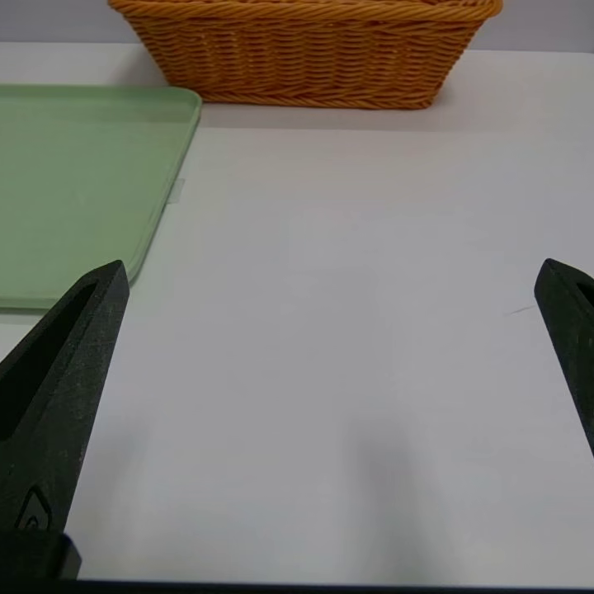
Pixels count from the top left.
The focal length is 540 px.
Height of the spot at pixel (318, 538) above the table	0.0 centimeters
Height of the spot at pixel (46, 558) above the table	12.4 centimeters
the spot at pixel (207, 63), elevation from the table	3.6 centimeters
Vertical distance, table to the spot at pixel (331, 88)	1.7 centimeters
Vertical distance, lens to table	18.1 centimeters
